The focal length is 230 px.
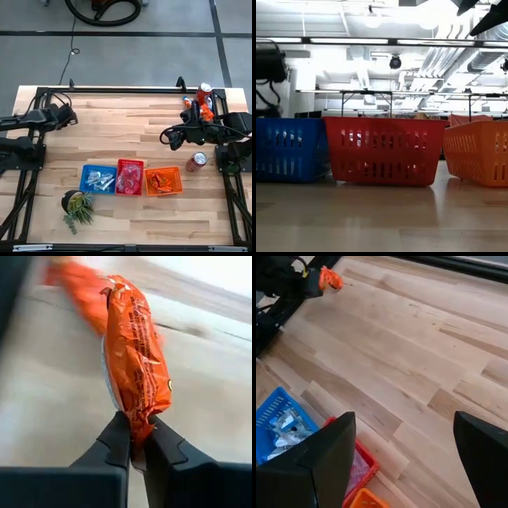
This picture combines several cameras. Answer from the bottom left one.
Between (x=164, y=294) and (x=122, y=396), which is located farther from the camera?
(x=164, y=294)

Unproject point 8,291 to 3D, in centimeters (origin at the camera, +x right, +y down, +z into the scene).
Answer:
(-7.4, -5.7, 13.8)

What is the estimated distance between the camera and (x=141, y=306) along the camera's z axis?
9.9 cm

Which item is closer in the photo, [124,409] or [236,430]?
[124,409]

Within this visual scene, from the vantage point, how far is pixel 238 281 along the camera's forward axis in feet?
0.549

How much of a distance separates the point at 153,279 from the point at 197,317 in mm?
40

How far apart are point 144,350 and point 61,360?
6.7cm

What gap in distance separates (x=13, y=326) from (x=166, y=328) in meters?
0.098

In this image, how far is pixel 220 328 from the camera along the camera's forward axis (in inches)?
6.26

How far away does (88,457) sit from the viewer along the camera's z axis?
6.2 centimetres

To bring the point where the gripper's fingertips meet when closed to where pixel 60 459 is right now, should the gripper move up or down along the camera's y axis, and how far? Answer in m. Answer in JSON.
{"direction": "down", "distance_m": 0.025}

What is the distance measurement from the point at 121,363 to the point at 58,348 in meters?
0.065

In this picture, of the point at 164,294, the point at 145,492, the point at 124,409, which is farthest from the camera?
the point at 164,294

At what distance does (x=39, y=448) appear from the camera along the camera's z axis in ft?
0.421

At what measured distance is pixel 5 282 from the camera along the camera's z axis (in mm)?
139

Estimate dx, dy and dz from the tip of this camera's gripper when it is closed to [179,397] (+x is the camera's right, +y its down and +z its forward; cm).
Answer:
(3.0, -1.0, 3.7)

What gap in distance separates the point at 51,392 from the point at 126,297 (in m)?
0.072

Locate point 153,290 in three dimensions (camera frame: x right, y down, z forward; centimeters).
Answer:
(1.8, -6.3, 15.6)

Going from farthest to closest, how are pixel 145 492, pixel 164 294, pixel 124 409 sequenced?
pixel 164 294 > pixel 145 492 > pixel 124 409

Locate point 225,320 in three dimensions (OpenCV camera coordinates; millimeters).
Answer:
(69, -43, 161)

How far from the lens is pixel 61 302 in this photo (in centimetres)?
14.5

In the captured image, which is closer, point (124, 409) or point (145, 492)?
point (124, 409)

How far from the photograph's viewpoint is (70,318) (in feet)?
0.472

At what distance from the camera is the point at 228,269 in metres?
0.168

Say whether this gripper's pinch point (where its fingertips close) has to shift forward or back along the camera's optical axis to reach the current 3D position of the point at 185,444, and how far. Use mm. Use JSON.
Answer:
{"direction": "back", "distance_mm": 37}

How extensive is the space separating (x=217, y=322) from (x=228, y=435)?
7.6 cm

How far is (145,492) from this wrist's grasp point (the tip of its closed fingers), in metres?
0.052
